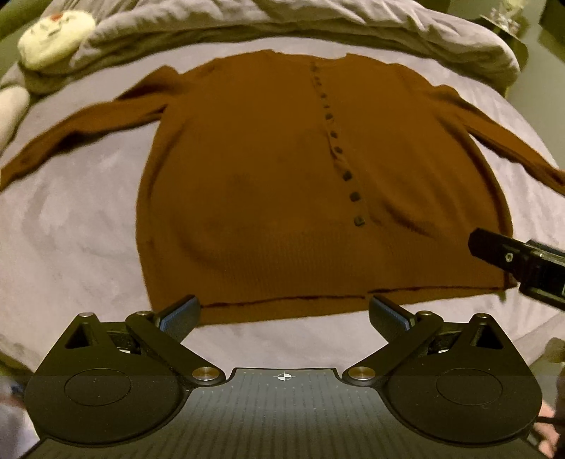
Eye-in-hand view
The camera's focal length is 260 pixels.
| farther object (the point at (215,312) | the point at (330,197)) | The point at (330,197) |
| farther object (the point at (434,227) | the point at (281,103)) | The point at (281,103) |
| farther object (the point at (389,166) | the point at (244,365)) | The point at (389,166) |
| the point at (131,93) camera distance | 36.8 cm |
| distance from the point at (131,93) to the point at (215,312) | 41.4 cm |
